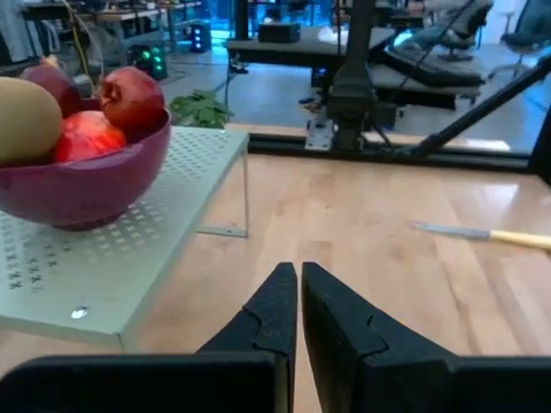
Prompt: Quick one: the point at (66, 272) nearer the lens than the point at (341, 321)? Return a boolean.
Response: false

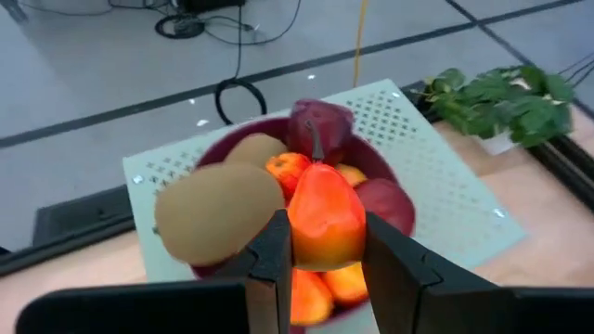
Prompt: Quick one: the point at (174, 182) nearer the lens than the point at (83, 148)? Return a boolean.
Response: true

